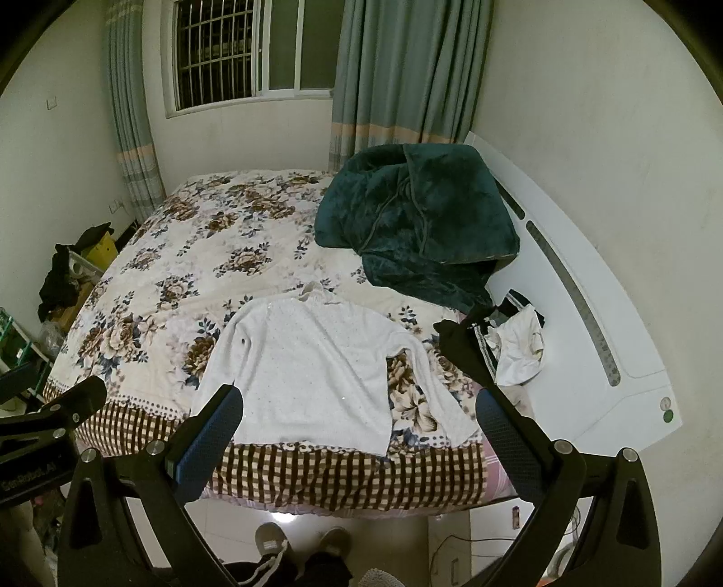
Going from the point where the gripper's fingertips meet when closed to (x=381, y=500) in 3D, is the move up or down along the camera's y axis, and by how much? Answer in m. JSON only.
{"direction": "down", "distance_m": 0.425}

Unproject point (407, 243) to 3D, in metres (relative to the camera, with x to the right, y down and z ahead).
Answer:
(0.150, -0.209, 0.922)

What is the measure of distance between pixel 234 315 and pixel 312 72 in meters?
1.44

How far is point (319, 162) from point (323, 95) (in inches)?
17.76

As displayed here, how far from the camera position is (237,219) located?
1114 mm

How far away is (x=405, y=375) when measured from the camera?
736 millimetres

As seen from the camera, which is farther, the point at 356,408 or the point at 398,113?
the point at 398,113

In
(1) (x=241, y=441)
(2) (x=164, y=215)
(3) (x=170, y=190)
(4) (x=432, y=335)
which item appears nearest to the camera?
(1) (x=241, y=441)

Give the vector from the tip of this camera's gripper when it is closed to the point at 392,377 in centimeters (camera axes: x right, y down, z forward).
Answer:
(7.7, 16.2, 60.4)

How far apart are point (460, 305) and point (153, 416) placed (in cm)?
101.9

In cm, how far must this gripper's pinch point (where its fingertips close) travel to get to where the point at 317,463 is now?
57.7

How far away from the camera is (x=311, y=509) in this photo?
20.42 inches

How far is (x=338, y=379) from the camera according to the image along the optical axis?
0.71 metres

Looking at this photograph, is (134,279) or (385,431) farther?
(134,279)

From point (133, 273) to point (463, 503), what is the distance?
146.9 centimetres

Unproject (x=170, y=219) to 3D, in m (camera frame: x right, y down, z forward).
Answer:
(-0.997, -0.441, 1.121)

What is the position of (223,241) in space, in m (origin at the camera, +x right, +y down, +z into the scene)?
(-0.581, -0.263, 1.021)

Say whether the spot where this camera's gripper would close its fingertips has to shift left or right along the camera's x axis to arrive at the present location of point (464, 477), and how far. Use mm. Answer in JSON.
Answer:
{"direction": "right", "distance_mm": 255}

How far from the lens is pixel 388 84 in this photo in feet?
3.60

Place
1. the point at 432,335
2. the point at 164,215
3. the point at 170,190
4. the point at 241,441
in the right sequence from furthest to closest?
the point at 170,190
the point at 164,215
the point at 432,335
the point at 241,441

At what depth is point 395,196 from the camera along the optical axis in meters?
0.97

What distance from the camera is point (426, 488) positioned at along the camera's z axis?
549 mm

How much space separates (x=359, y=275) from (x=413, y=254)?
0.20 meters

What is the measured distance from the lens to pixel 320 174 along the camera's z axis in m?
1.36

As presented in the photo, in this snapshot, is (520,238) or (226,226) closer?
(520,238)

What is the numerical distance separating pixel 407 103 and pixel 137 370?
1.71 meters

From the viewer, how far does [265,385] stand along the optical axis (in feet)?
2.27
